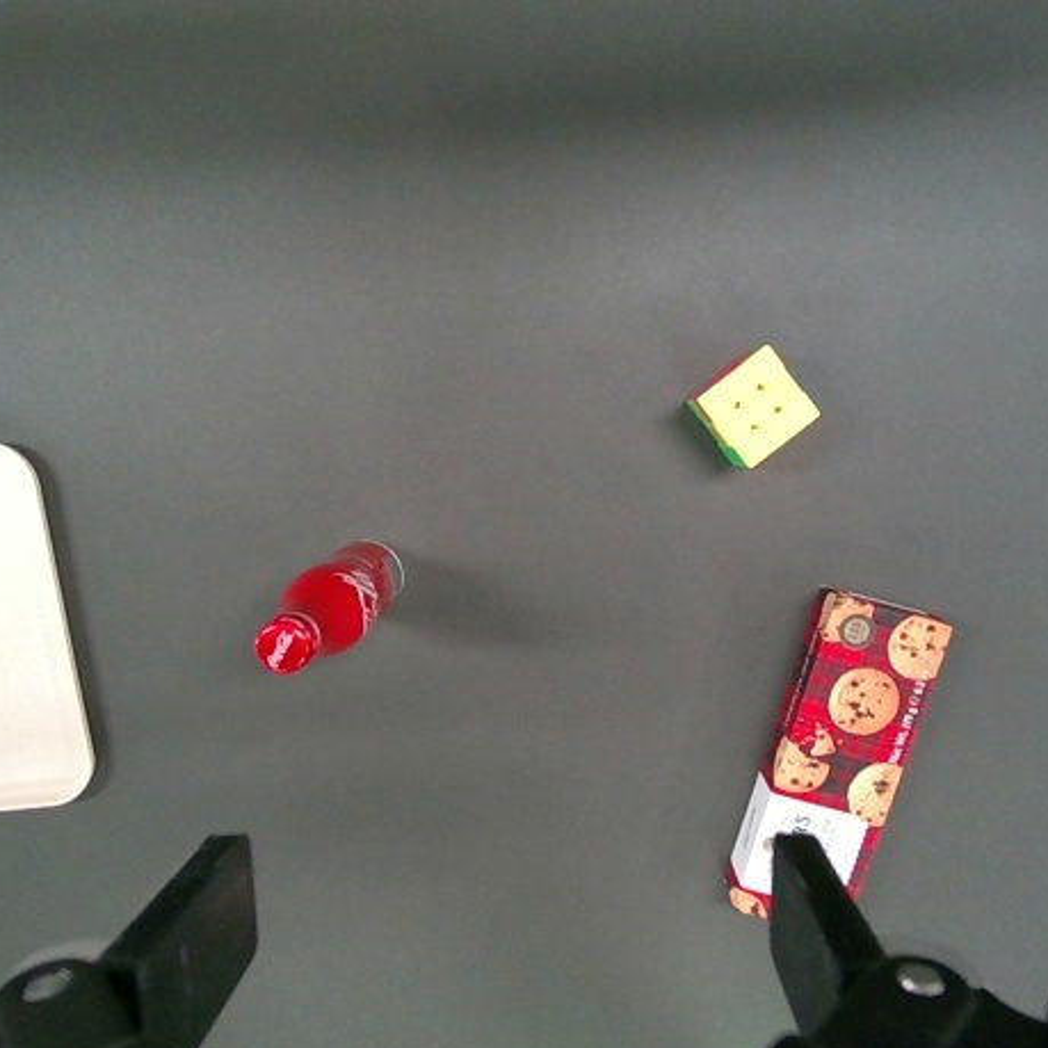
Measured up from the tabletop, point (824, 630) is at 0.035 m.
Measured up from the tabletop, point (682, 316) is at 0.000 m.
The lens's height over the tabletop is 0.611 m.
